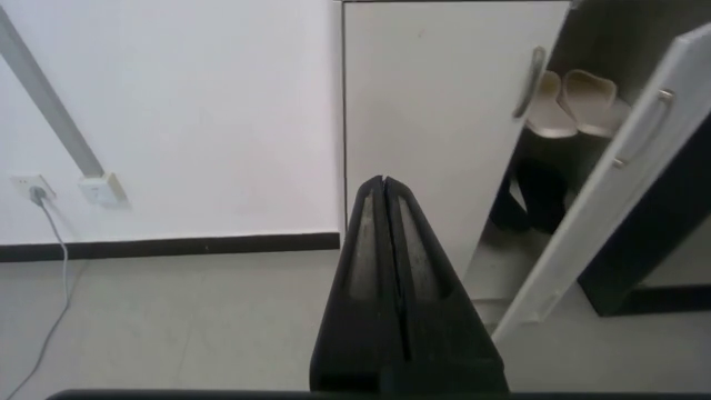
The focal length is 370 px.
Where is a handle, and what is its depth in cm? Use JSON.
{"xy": [539, 51], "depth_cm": 40.2}
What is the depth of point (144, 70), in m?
0.66
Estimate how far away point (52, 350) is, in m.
0.85
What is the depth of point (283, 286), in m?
0.96
